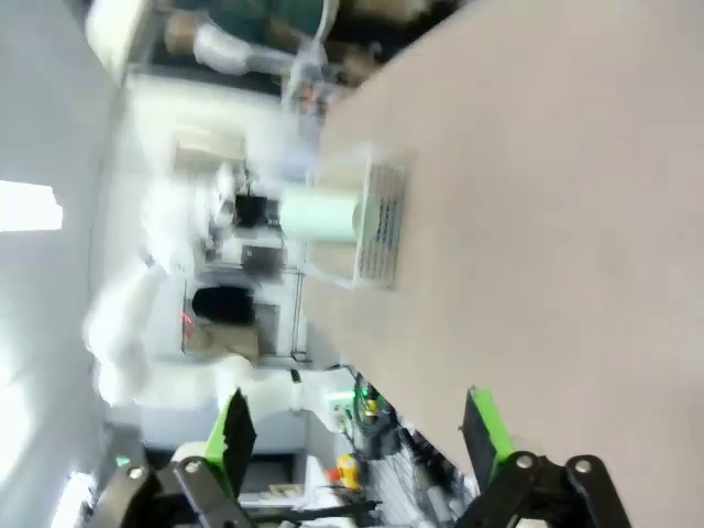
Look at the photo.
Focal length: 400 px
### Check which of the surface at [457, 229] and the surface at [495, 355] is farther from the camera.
The more distant is the surface at [457, 229].

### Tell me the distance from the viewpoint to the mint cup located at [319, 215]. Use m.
0.61m from the camera.

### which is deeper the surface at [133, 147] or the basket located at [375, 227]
Farther: the surface at [133, 147]

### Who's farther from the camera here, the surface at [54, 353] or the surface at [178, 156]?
The surface at [178, 156], by depth.

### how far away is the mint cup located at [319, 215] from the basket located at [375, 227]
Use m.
Around 0.09m.

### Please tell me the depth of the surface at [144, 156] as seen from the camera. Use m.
It's about 3.59m away.

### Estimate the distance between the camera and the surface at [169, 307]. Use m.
Close to 3.83m.

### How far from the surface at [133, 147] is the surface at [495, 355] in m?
My estimate is 4.22m.

